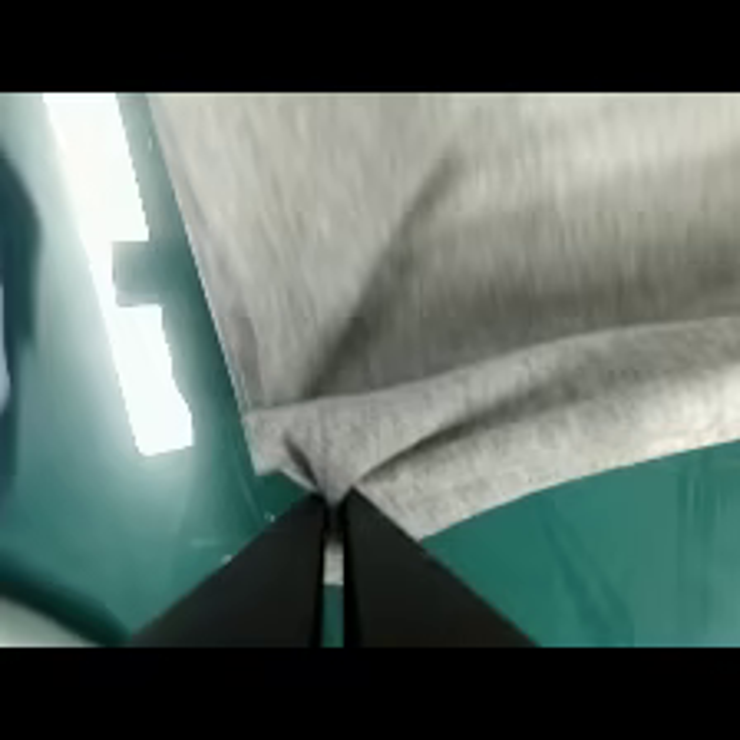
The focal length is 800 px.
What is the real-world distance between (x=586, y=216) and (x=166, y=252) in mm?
138

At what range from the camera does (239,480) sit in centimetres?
29.4

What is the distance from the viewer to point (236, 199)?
0.24 m

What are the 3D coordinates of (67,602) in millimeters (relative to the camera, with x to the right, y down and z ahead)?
(-105, 84, 301)

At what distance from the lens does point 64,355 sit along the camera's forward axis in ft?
0.90

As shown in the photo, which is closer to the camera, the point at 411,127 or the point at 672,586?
the point at 411,127

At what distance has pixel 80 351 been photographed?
27.3 cm

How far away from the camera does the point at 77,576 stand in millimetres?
298

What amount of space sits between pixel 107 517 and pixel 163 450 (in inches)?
1.32

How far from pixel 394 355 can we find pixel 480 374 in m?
0.03

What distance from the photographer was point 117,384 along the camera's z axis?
0.28m

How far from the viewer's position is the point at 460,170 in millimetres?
248

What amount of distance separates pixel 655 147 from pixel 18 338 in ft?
0.72

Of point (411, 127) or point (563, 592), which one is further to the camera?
point (563, 592)

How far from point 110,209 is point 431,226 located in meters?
0.10

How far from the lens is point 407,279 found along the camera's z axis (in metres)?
0.26

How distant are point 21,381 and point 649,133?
22.3 centimetres

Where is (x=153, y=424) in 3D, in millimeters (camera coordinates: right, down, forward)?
(-69, 15, 284)

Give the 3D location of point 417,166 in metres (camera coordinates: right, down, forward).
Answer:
(0.023, -0.067, 0.247)

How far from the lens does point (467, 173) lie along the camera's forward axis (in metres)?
0.25
